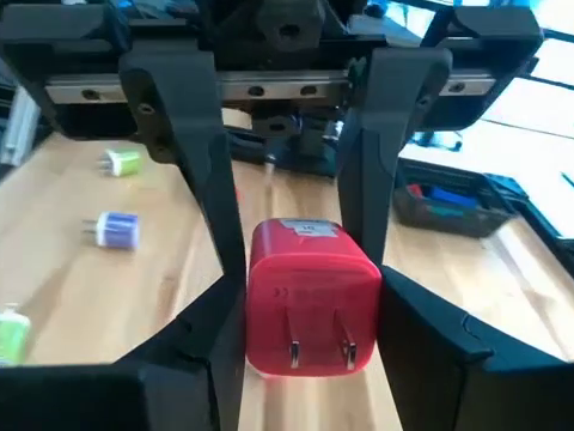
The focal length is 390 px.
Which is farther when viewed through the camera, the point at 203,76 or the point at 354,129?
the point at 354,129

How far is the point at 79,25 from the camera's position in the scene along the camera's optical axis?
118 mm

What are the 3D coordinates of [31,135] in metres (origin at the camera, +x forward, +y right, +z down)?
(0.486, -0.326, -0.101)

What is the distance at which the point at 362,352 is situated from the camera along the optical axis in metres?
0.10

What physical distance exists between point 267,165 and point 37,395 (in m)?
0.55

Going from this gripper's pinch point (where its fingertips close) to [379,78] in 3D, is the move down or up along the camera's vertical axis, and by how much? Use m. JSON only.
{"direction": "up", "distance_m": 0.064}

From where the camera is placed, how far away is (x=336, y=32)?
0.14 metres

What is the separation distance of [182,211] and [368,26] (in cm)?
35.4

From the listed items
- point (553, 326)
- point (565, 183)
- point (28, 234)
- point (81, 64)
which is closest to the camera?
point (81, 64)

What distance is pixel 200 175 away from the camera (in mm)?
123

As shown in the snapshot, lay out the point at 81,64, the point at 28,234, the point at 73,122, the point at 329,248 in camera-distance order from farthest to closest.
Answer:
the point at 28,234 > the point at 73,122 > the point at 81,64 > the point at 329,248

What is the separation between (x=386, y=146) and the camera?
13.2cm

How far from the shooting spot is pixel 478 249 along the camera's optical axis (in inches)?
20.77

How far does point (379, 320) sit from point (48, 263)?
0.36 meters

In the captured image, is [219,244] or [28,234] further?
[28,234]

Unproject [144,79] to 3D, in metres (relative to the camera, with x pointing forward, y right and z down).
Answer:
(0.119, -0.044, -0.042)

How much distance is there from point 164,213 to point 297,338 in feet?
1.25

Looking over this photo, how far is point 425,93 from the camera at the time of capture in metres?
0.14

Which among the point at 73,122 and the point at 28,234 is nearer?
the point at 73,122

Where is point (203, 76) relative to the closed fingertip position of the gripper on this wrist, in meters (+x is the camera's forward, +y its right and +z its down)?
(0.011, -0.034, -0.062)

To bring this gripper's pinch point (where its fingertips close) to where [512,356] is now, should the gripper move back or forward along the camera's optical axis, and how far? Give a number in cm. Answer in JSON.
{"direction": "back", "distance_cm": 4.9}

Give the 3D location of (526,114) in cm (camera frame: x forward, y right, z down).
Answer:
(336.2, 206.1, -86.9)

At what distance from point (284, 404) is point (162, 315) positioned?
0.422 ft

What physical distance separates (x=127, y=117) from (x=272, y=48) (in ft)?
0.22

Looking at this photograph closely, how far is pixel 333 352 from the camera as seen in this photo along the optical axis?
0.10m

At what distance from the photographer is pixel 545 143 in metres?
3.34

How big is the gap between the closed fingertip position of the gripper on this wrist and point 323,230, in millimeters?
16
